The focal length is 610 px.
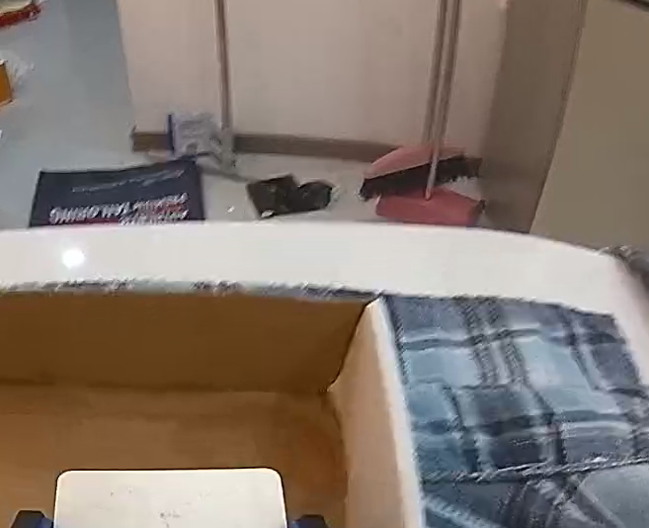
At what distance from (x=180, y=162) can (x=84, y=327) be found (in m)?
1.483

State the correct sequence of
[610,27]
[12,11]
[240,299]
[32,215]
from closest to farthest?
[240,299], [610,27], [32,215], [12,11]

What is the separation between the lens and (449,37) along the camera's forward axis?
3.869 ft

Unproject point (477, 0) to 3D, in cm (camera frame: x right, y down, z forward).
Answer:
(39.5, -63.0, 133.6)

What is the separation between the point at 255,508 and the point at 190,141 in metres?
1.536

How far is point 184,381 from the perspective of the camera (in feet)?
0.549

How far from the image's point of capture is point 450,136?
156.8 centimetres

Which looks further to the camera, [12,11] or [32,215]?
[12,11]

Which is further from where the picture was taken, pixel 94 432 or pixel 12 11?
pixel 12 11

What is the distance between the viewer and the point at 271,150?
63.66 inches

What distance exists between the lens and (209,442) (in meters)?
0.161

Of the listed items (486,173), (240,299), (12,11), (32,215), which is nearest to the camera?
(240,299)

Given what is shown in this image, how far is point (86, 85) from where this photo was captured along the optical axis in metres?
1.971

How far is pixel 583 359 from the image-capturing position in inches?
8.09

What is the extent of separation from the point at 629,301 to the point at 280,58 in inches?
52.57

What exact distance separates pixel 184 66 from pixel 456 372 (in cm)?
143.8

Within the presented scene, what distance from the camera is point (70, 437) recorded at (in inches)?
6.13

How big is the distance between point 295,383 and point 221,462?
0.031 m

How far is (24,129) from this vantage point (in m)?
1.733

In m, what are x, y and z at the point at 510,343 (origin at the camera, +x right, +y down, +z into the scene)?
(0.066, 0.025, 0.207)

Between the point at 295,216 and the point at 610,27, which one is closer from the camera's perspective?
the point at 610,27

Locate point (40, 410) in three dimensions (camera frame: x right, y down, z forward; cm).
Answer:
(-8.2, 4.2, 16.0)

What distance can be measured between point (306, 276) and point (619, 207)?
1.105 m
